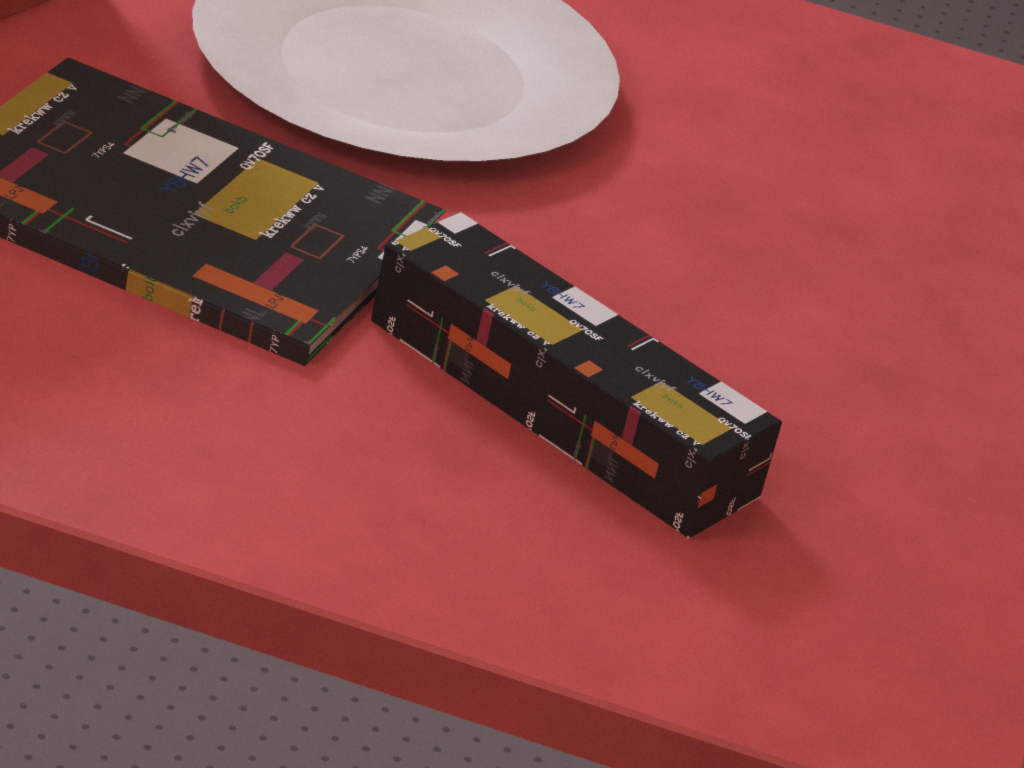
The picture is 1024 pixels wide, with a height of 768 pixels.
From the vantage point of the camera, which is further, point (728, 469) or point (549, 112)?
point (549, 112)

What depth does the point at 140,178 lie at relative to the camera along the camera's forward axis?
136.3 centimetres

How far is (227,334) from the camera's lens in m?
1.297

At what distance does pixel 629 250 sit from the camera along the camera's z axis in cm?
140.9

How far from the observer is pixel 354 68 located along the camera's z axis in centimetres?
148.9

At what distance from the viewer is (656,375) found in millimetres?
1259

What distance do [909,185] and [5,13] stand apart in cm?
44.0

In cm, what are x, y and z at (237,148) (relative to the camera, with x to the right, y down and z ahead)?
(-12.3, -10.6, 139.8)

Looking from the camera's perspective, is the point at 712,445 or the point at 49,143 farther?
the point at 49,143

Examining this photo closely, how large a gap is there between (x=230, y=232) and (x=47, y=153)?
0.305 feet

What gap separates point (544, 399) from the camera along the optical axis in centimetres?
126.9

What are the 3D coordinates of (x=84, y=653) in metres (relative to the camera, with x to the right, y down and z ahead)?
(-0.326, 0.205, 2.374)

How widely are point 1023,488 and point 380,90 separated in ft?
1.217

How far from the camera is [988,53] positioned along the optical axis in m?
3.465

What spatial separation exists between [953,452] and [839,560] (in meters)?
0.105

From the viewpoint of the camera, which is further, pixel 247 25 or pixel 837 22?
pixel 837 22

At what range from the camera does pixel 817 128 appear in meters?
1.534
